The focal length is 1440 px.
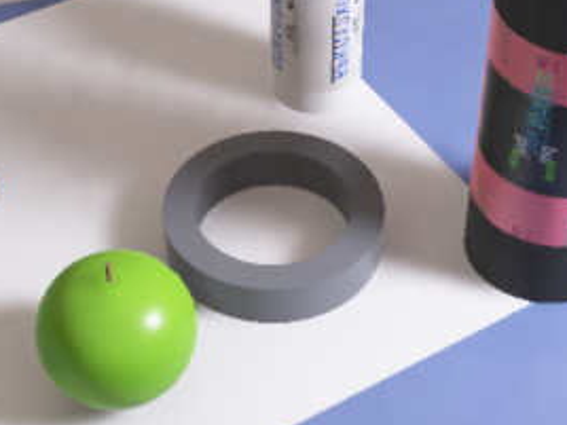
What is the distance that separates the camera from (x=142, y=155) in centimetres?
75.2

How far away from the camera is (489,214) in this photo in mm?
660

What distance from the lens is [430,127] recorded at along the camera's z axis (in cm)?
76.7

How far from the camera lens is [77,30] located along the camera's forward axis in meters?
0.82

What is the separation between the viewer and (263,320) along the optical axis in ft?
2.20
